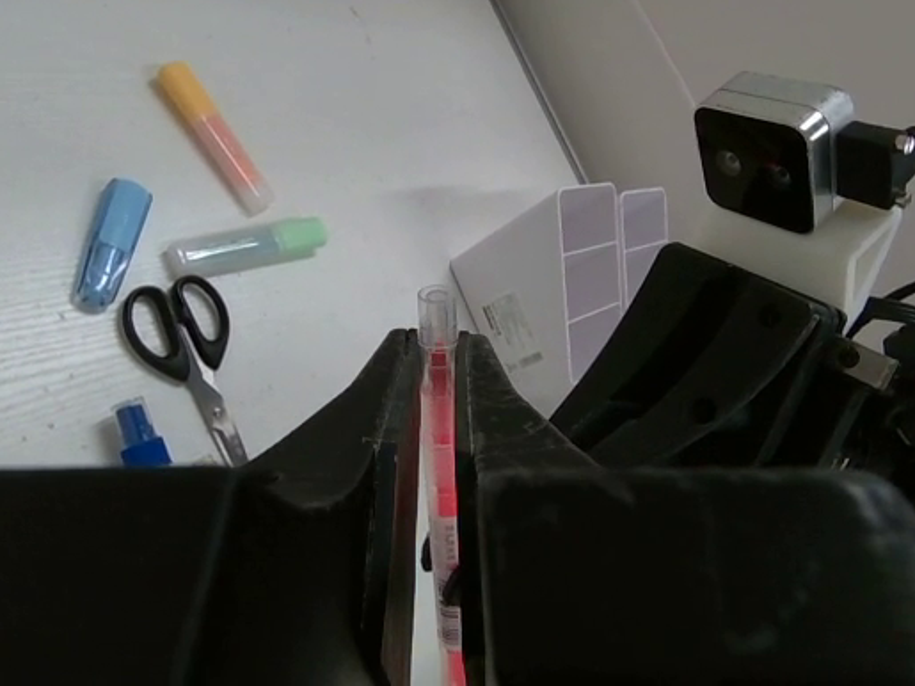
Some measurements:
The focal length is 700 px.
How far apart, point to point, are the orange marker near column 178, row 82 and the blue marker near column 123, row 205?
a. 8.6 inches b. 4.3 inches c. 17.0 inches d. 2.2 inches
b
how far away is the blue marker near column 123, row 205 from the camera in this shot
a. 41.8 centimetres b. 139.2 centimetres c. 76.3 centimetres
a
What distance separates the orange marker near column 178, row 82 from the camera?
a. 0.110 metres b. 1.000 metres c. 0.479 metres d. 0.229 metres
c
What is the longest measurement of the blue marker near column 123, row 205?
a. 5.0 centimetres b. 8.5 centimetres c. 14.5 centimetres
b
